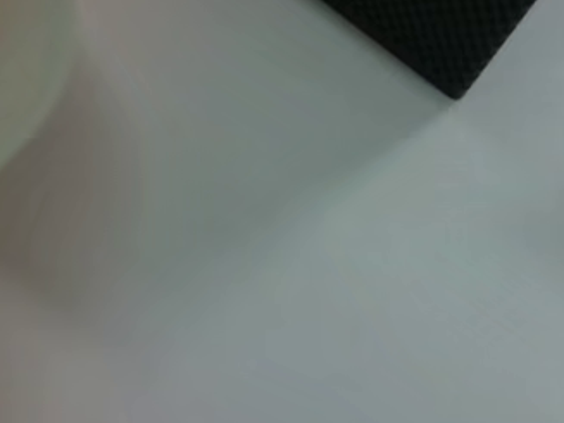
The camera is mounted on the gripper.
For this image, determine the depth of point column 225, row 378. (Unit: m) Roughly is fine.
The camera is 0.19 m from point column 225, row 378.
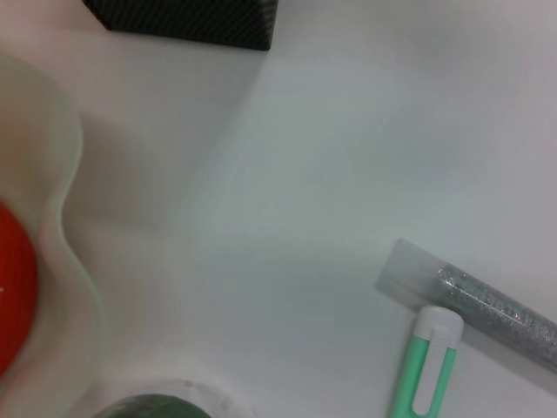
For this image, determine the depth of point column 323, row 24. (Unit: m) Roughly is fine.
The camera is 0.22 m from point column 323, row 24.
